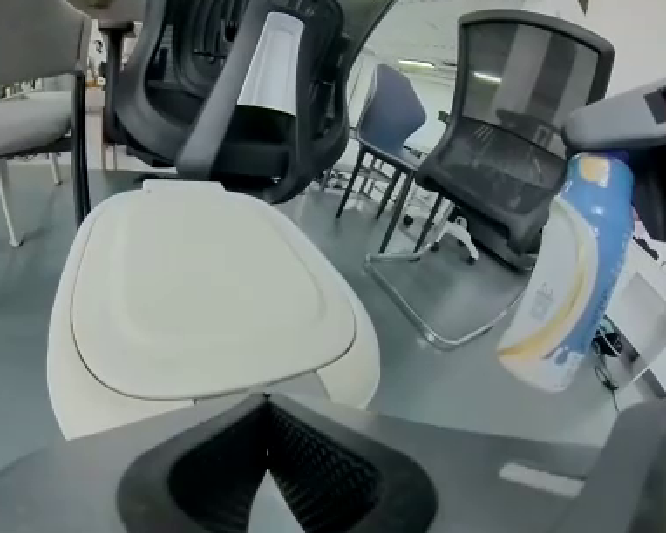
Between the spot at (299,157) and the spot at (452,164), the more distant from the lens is the spot at (452,164).
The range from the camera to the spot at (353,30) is 44cm.
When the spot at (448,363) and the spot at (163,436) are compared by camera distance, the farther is the spot at (448,363).
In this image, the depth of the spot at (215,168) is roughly 41cm.
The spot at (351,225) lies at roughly 145cm from the camera.
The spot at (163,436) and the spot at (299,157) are 49cm apart.
